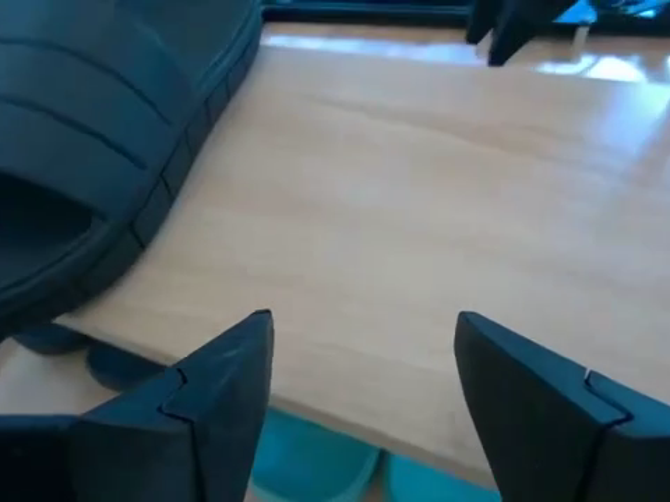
> How far back from the lens is point x=249, y=328? [cm] Number only.
9
> Depth reading at the black slide seen at x=30, y=168? [cm] Number only.
14
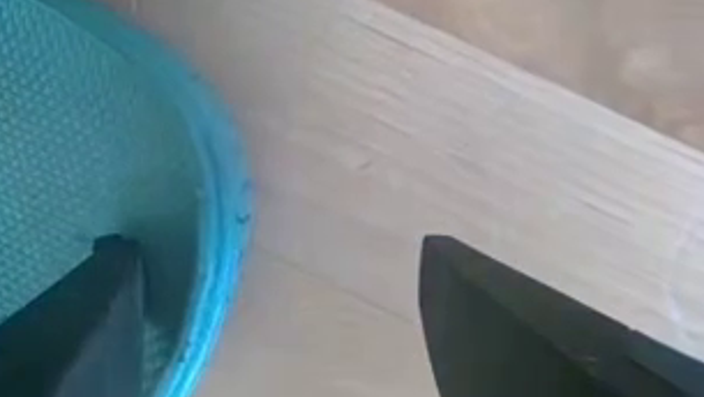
> How far back from the lens is point x=375, y=345? [cm] Number only.
14
> Depth reading at point x=562, y=19? [cm] Number only.
13
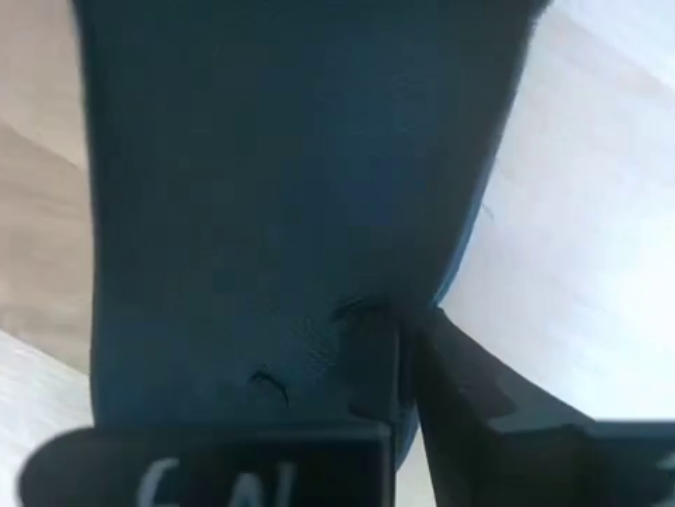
> How far back from the lens is the black slide seen at x=342, y=318? [cm] Number only.
12
> Depth reading at point x=262, y=407? [cm] Number only.
13
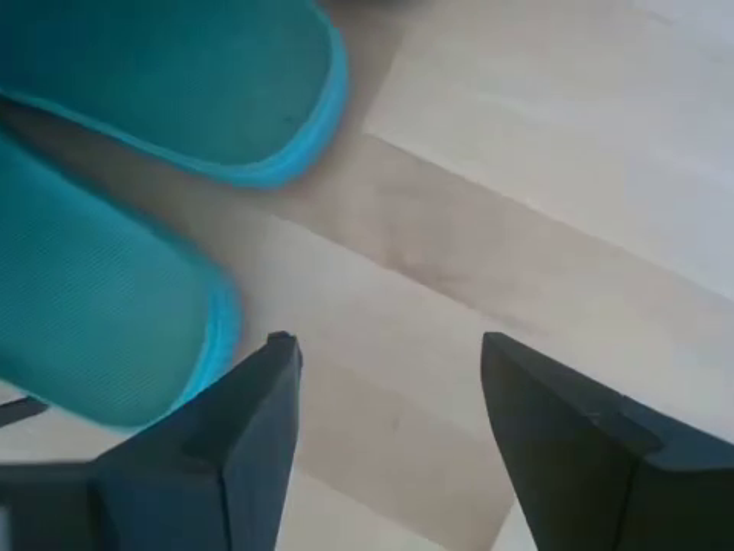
> How far back from the lens is the green slides seen at x=19, y=293? [cm] Number only.
21
> Depth reading at point x=627, y=351? [cm] Number only.
20
